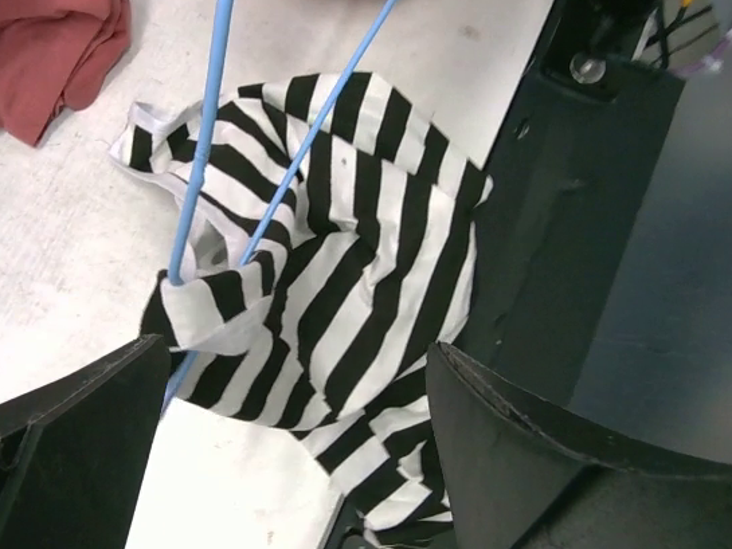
In a straight line, how far is the red cloth at [10, 44] from the fingertips (m)? Round it.
Answer:
0.39 m.
